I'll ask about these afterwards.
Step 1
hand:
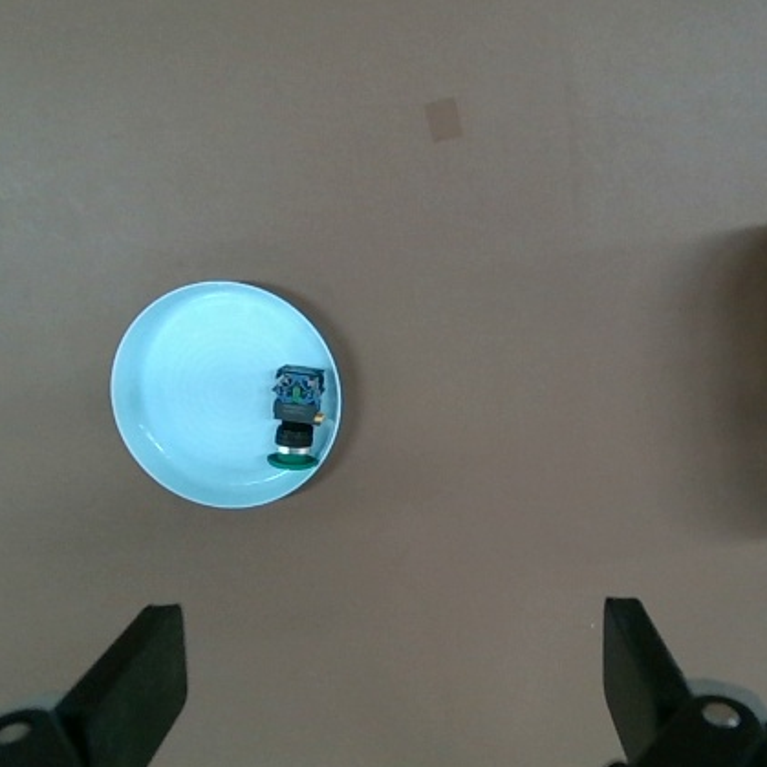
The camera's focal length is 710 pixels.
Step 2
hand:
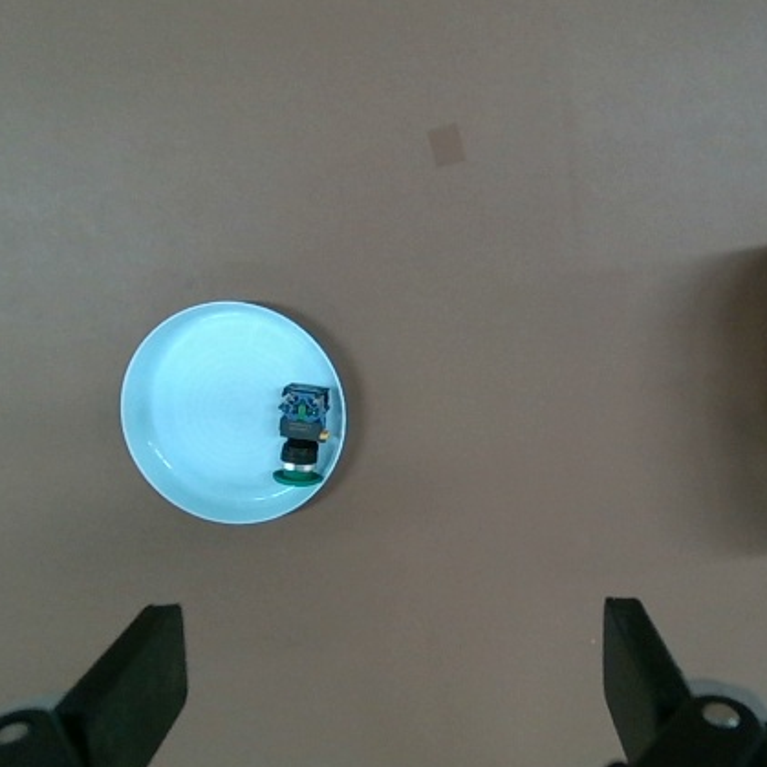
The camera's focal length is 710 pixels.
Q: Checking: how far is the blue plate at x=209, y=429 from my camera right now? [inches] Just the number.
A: 23.2
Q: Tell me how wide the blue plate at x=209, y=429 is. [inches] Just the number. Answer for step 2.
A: 7.2
